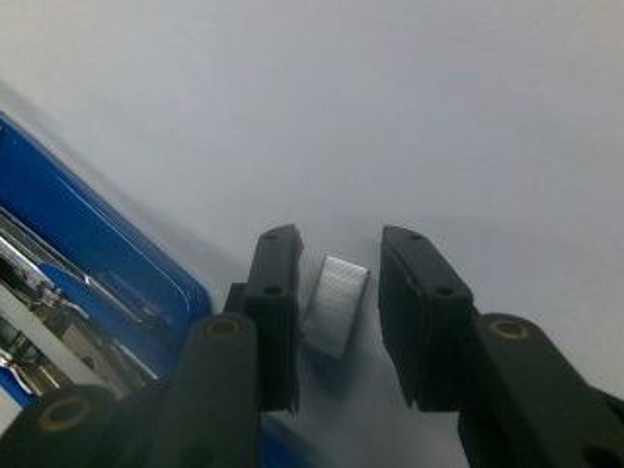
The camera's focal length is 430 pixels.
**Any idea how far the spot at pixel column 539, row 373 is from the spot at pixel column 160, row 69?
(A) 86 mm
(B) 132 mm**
B

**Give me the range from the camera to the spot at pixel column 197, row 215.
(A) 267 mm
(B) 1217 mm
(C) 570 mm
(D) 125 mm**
D

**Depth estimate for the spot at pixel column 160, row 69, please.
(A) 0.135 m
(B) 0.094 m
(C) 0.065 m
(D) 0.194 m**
A

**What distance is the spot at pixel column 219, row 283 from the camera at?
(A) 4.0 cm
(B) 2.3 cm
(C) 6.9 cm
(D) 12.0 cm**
D

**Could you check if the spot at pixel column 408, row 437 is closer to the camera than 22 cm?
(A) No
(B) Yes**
B

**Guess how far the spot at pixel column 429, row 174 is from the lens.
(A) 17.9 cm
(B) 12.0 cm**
B

